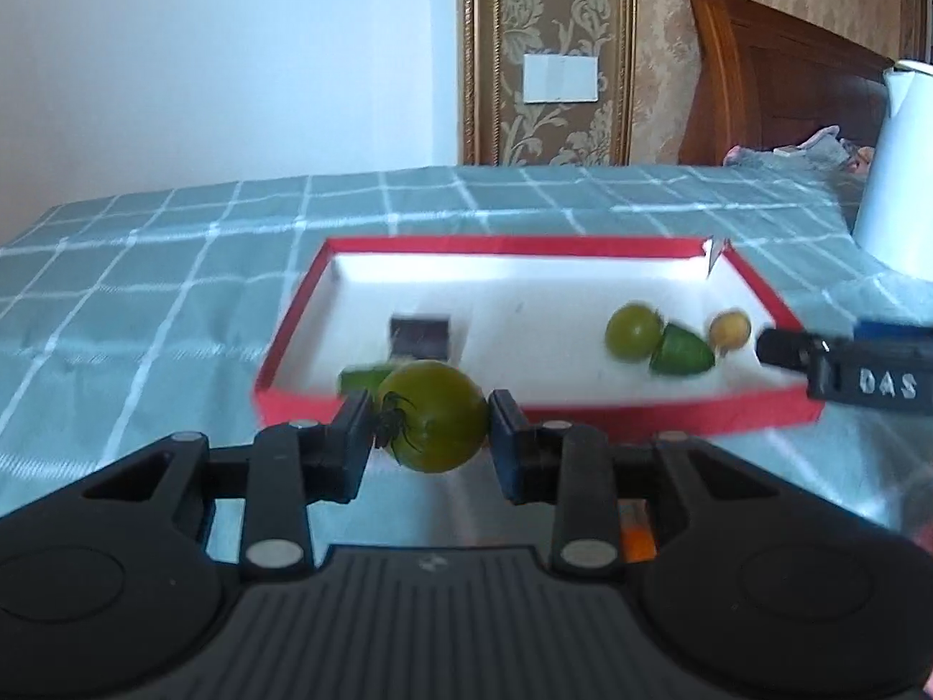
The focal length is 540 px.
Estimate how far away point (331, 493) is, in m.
0.096
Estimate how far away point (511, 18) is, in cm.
82.8
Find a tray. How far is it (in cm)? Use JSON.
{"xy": [528, 306], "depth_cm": 36.4}
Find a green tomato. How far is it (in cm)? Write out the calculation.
Location: (433, 413)
Edges: (432, 360), (432, 472)
Size in pixels = 472 - 360 = 112 px
Real size ≈ 3.0 cm
Distance from the camera = focal length * real size / size in pixels = 540 * 3.0 / 112 = 14.5 cm
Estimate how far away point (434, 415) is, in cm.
13.1
